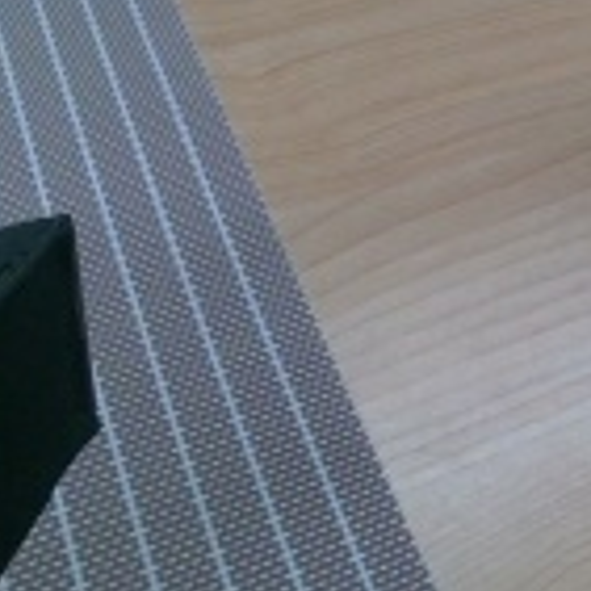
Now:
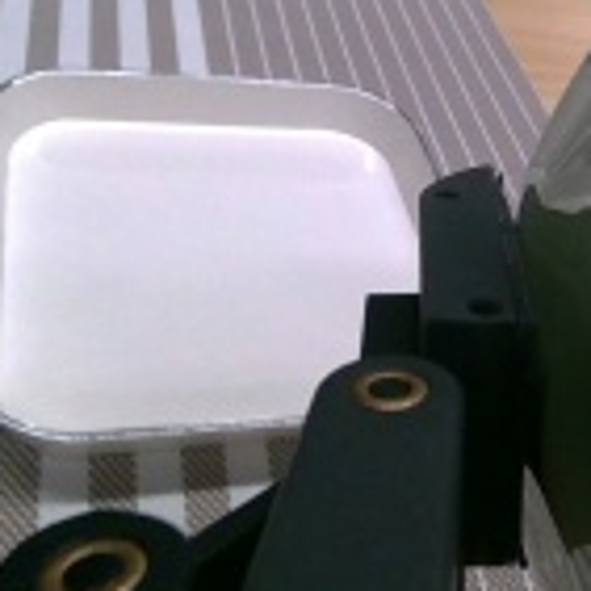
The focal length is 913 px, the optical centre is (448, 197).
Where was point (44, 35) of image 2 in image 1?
out of view
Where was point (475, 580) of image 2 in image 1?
out of view
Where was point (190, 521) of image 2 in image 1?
out of view
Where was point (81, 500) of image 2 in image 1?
out of view
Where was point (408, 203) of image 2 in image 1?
out of view
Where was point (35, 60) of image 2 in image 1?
out of view
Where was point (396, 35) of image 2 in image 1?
out of view
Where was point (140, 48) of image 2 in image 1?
out of view
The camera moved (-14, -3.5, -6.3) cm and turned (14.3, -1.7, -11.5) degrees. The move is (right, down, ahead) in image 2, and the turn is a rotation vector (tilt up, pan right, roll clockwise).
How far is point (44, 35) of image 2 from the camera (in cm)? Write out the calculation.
Match in image 1: out of view, so can't triangulate
Depth by eye ≈ 35.4 cm
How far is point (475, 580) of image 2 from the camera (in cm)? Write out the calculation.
Match in image 1: out of view, so can't triangulate
Depth by eye ≈ 23.6 cm
